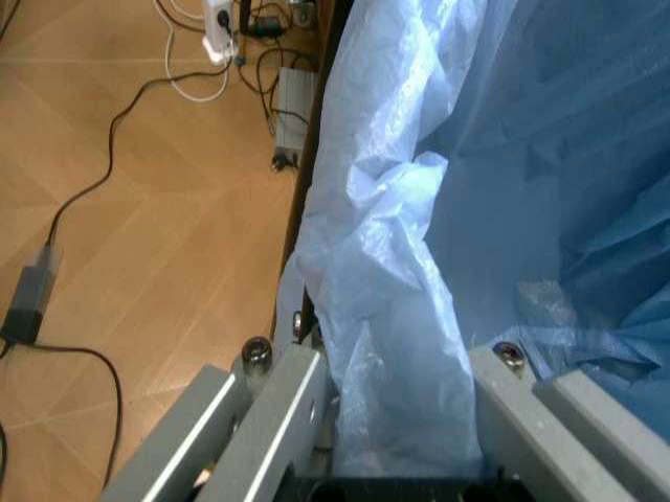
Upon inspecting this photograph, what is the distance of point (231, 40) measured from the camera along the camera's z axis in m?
1.08

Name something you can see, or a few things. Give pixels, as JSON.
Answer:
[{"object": "crinkly light-blue bag", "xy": [389, 263]}]

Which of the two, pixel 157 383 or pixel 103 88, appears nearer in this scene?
pixel 157 383

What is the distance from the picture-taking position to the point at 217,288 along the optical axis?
85.3 cm

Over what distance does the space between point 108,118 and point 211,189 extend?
13.34 inches

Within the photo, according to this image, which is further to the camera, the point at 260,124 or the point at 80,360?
the point at 260,124

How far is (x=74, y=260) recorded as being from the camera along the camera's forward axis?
0.80 m

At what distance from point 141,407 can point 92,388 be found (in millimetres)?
107

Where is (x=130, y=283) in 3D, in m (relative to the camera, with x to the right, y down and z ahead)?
(-0.495, 0.065, 0.811)

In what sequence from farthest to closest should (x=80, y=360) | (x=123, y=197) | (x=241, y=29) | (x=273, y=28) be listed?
(x=273, y=28) → (x=241, y=29) → (x=123, y=197) → (x=80, y=360)

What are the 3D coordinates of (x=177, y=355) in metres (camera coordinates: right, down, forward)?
(-0.364, 0.185, 0.777)

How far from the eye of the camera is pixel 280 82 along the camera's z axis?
1079 mm

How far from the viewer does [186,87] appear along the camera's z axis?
3.462 ft

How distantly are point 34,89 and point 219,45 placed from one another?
0.52 meters

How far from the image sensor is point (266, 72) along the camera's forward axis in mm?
1143

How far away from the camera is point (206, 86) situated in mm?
1073

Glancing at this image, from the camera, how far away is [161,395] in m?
0.74

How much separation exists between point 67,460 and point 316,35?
1180 mm
